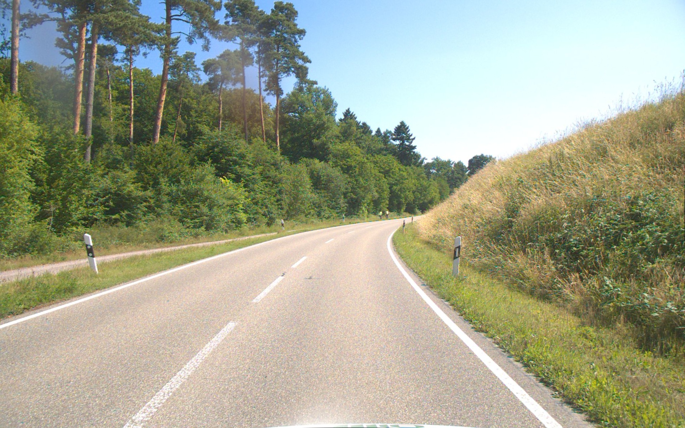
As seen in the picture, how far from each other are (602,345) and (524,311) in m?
1.89

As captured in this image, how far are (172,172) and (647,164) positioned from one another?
38.6 m

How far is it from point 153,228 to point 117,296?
89.7 feet

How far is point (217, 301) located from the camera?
385 inches

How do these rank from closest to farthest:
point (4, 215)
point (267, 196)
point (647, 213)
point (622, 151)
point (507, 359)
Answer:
point (507, 359) < point (647, 213) < point (622, 151) < point (4, 215) < point (267, 196)

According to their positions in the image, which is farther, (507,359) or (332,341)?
(332,341)

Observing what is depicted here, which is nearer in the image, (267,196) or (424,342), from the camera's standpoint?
(424,342)

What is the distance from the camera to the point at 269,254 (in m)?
20.4

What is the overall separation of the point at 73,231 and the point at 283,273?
20.5m

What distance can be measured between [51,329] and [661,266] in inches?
325

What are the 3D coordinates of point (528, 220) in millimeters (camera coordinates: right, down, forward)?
(4760, 250, 15177)

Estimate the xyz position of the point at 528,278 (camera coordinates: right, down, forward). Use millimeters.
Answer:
(3645, 1298, 11622)

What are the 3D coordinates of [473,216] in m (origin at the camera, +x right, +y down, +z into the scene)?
(5.11, 0.24, 23.48)

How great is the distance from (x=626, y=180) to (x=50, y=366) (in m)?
10.6

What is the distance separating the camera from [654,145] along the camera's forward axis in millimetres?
13589

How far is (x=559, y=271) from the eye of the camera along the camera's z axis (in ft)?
35.5

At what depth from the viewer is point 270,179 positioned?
2512 inches

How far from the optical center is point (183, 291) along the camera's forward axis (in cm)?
1104

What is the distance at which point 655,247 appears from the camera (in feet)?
29.5

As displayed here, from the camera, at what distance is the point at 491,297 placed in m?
9.68

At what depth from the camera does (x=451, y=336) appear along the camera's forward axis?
7201 mm

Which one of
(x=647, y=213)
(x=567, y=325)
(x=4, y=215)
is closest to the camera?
(x=567, y=325)

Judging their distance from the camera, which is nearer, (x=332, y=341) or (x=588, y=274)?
(x=332, y=341)
